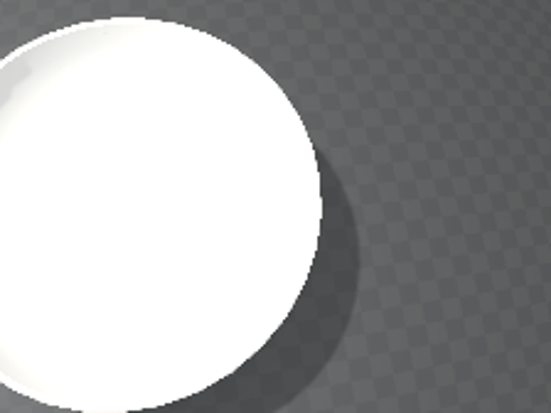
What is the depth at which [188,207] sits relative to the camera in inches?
11.80

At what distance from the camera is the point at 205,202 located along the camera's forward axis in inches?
11.83

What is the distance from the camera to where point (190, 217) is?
298 millimetres

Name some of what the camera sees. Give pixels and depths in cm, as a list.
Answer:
- bowl [116, 215]: 29.3 cm

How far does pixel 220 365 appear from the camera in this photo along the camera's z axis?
0.23 m

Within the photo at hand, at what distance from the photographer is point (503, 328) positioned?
0.31m

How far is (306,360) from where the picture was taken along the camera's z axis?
287mm
